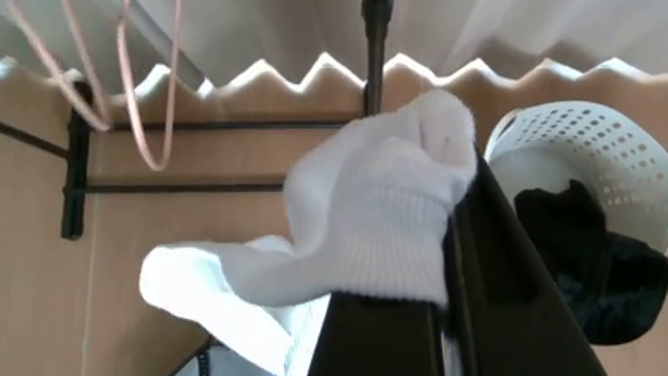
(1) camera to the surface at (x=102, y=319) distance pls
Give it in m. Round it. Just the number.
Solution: 1.3
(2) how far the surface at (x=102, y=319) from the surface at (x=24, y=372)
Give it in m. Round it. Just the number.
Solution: 0.2
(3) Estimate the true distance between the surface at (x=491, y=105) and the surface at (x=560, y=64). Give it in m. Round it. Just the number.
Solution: 0.2
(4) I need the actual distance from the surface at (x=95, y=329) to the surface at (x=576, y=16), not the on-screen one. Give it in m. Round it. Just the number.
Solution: 1.3
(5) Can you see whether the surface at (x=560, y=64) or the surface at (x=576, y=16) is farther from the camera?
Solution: surface at (x=560, y=64)
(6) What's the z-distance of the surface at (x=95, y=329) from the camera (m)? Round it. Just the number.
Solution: 1.3
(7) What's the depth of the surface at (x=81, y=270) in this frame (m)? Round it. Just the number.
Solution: 1.4
